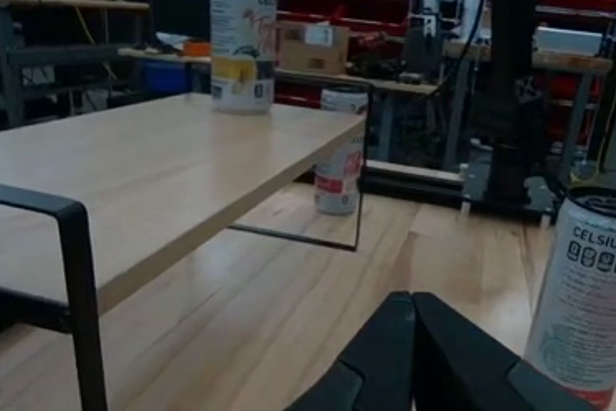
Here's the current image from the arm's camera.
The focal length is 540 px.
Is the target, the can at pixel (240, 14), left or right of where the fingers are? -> left
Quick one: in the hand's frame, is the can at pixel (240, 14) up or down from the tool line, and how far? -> up 71 mm
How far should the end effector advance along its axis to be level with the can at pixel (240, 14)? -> 404 mm
